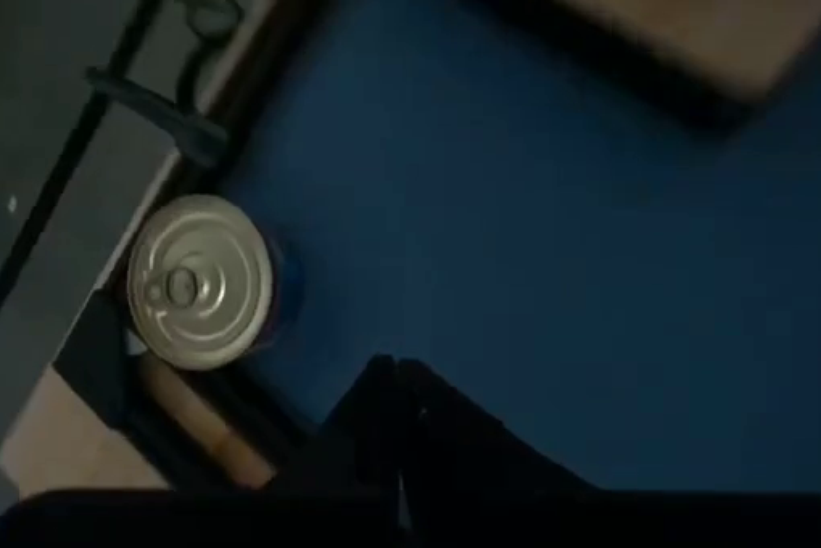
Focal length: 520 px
- the can near [216, 276] camera depth: 24.9 cm
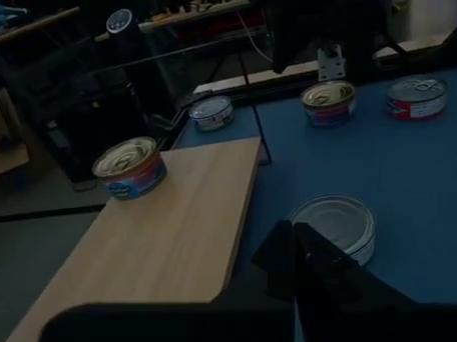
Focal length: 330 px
- the salmon can near [330, 96] camera depth: 50.5 cm
